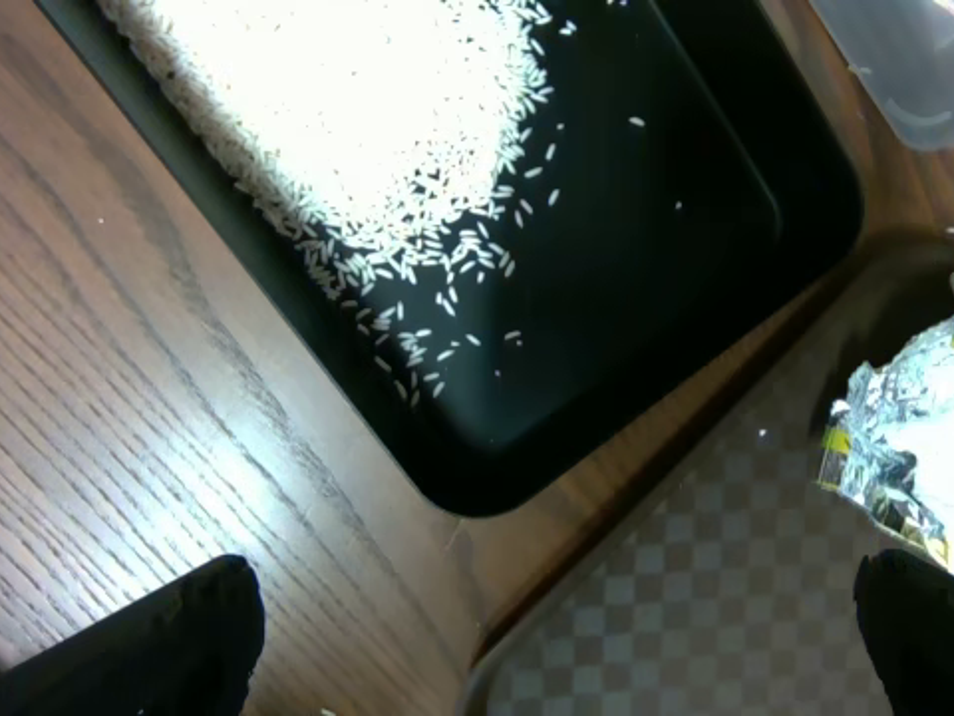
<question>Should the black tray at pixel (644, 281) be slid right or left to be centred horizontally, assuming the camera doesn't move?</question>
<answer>left</answer>
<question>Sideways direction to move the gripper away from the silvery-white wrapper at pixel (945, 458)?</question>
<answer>left</answer>
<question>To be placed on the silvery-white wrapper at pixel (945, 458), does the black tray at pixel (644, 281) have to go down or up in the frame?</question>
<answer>down</answer>
